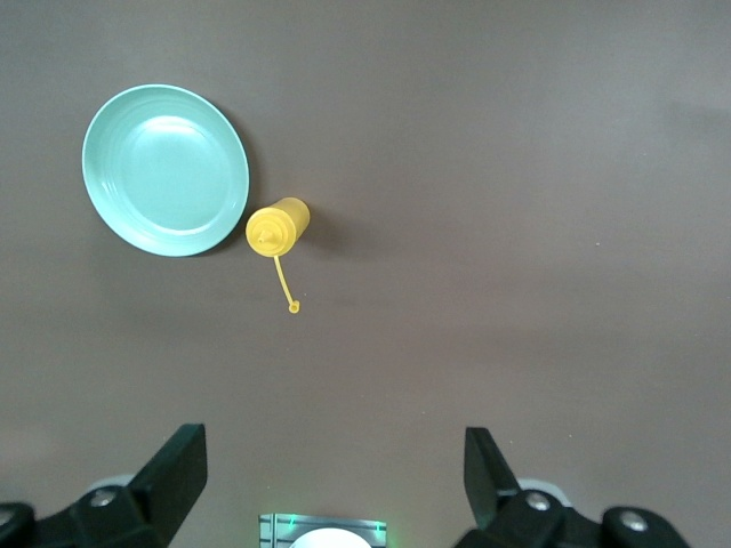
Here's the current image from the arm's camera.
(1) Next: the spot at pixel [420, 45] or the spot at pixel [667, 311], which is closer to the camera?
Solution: The spot at pixel [420, 45].
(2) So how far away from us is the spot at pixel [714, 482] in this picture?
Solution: 25.5 in.
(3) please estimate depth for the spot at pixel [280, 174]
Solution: 21.5 in.
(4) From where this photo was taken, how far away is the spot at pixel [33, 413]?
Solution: 25.4 in.
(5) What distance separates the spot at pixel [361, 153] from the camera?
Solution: 21.1 in.
